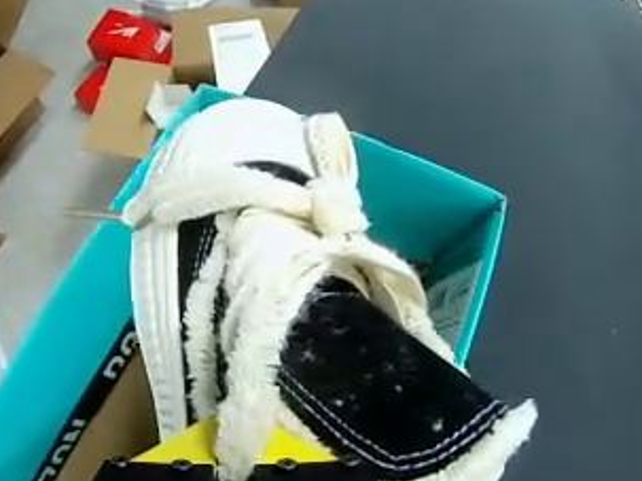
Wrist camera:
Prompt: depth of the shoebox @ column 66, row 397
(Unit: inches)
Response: 9.8 inches

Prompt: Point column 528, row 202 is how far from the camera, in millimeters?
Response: 449 millimeters

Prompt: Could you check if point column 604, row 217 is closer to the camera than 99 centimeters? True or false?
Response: true

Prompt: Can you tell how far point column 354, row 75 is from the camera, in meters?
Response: 0.505 meters

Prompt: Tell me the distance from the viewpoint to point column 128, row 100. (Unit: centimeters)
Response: 92.1 centimeters

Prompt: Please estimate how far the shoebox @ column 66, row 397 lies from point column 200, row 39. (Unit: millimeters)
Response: 955 millimeters

